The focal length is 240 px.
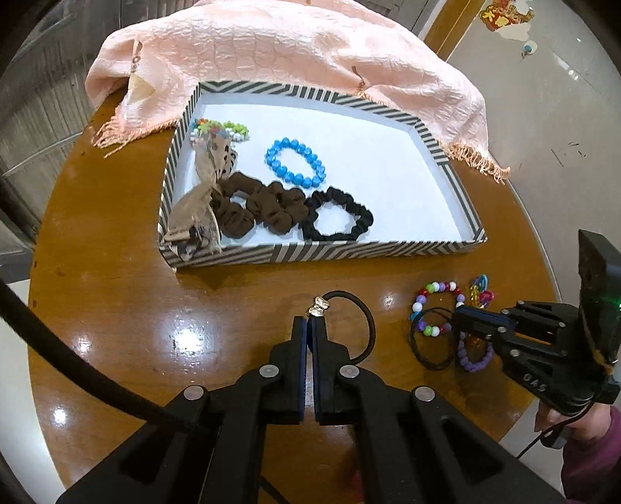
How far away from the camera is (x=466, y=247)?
23.6cm

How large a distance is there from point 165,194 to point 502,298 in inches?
16.09

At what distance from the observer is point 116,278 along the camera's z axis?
5.85 inches

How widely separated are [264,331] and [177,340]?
0.066 m

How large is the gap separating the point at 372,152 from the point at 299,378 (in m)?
0.288

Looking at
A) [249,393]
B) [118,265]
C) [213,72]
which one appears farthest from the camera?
[213,72]

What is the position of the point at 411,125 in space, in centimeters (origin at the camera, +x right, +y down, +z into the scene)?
(16.5, -21.1, 33.3)

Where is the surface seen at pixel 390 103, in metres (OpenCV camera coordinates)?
(0.142, -0.268, 0.356)

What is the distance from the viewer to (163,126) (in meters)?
0.221

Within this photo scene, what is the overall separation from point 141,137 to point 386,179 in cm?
30.3

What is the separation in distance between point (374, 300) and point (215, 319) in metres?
0.132

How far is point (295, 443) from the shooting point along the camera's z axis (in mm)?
134

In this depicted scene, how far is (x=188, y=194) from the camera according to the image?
14.2cm

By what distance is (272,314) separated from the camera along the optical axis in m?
0.174

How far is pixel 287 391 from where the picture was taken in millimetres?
70

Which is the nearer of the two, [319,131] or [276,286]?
[276,286]

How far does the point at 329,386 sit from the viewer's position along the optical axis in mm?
73

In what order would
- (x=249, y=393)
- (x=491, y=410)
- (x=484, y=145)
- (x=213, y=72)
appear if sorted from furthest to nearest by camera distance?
(x=484, y=145) > (x=213, y=72) > (x=491, y=410) > (x=249, y=393)

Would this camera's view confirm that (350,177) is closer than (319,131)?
Yes

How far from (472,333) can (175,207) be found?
24.2cm

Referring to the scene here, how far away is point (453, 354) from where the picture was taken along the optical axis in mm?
199

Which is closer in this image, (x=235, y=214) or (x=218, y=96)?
(x=235, y=214)

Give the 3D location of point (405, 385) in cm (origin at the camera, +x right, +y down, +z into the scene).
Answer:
(8.3, 11.5, 17.4)
